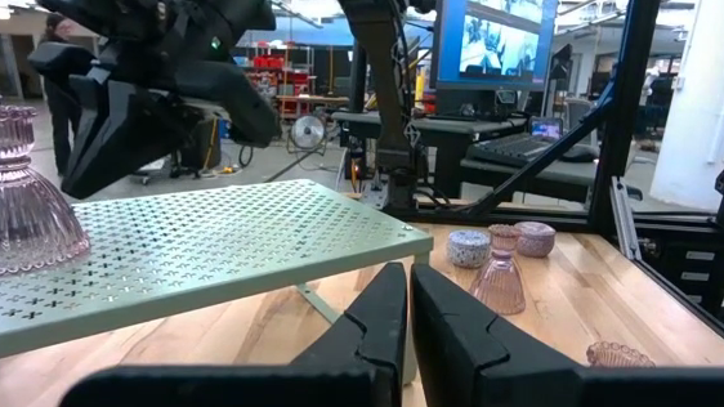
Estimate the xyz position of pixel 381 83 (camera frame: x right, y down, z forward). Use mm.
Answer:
(32, -192, 667)

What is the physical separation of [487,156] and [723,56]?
3.014 meters

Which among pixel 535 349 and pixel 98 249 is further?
pixel 98 249

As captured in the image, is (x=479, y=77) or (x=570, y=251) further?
(x=479, y=77)

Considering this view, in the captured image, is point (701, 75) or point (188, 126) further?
point (701, 75)

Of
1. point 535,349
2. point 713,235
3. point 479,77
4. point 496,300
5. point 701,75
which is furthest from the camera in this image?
point 701,75

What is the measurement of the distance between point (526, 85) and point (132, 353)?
1.116 meters

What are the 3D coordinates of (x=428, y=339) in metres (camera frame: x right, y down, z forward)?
(0.014, 0.028, 0.085)

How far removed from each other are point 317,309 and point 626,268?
44.4cm

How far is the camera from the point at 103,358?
1.243ft

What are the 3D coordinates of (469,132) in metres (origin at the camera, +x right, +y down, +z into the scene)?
(0.245, -0.162, 0.945)

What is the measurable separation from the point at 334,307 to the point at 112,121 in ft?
0.976

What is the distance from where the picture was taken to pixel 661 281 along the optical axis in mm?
548

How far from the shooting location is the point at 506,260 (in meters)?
0.483

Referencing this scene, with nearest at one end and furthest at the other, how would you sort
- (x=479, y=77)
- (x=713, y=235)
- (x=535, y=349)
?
(x=535, y=349)
(x=713, y=235)
(x=479, y=77)

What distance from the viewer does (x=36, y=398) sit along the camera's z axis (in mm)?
334

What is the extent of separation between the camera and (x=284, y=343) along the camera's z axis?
402 mm

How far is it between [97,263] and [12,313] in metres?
0.052

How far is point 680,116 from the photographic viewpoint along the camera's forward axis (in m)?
3.060

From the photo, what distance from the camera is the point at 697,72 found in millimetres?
2950

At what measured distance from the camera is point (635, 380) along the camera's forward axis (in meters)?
0.035

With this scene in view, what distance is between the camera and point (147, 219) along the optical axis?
313mm

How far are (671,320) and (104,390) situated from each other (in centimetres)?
58.2
